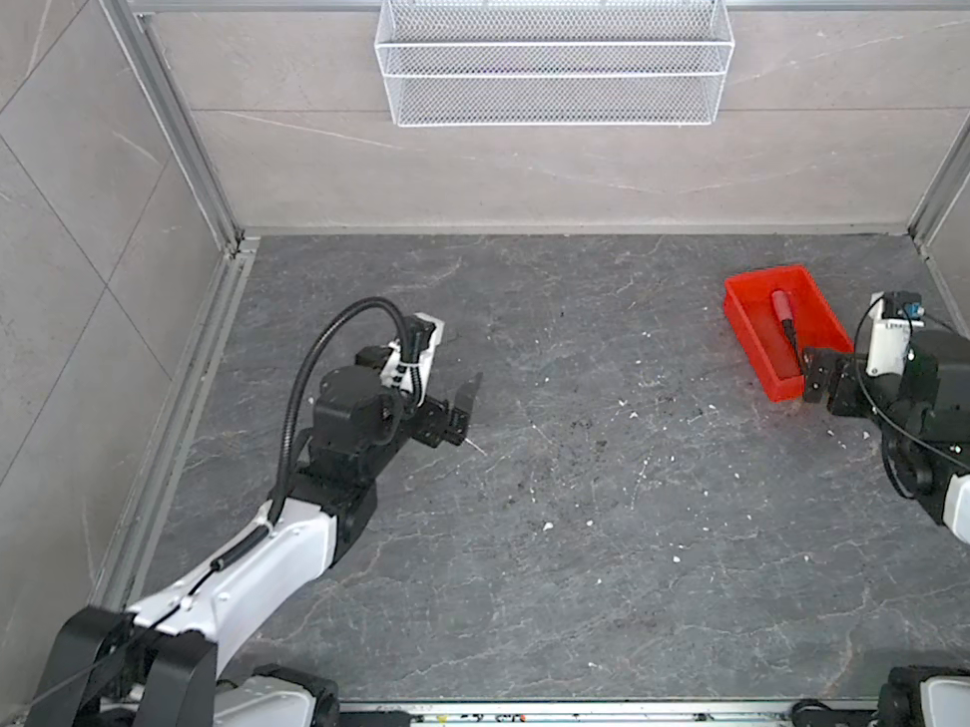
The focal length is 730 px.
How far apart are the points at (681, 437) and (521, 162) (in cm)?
49.7
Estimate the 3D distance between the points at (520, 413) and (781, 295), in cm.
44.7
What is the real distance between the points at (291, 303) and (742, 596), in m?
0.771
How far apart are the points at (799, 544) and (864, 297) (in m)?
0.443
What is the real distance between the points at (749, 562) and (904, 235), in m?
0.691
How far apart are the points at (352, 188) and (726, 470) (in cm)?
72.9
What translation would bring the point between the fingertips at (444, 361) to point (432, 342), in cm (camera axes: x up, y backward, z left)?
3.0, 10.9, -0.2
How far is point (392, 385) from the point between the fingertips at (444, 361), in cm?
13.4
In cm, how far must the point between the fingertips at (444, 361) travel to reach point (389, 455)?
16.6
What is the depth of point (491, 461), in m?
0.966
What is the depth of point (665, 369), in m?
1.060
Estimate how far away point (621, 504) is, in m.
0.925
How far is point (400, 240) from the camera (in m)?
1.227
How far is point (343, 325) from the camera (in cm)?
61.2
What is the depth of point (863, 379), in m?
0.787
